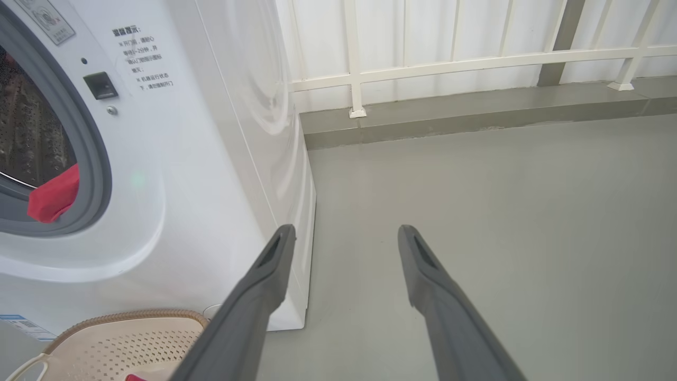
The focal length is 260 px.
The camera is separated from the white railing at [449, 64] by 1068 mm.
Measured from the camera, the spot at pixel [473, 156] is 931 mm away.
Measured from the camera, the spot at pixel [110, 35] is 189 mm away.
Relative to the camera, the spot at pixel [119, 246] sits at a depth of 361 mm.
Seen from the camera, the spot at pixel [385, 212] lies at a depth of 761 mm.
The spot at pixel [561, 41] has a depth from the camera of 1080 mm.
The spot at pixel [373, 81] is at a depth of 1126 mm.
